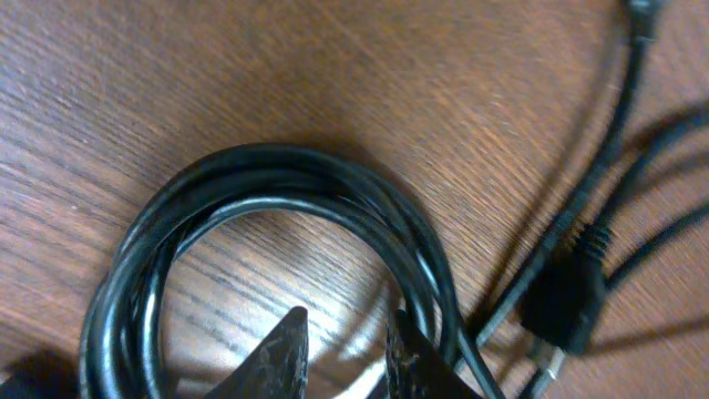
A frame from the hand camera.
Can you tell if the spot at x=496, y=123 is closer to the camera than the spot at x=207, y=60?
nope

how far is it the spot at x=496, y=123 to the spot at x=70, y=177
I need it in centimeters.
13.1

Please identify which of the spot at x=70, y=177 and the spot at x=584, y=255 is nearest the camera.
spot at x=70, y=177

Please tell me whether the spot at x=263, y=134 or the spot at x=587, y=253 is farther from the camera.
spot at x=587, y=253

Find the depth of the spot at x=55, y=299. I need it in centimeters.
10.7

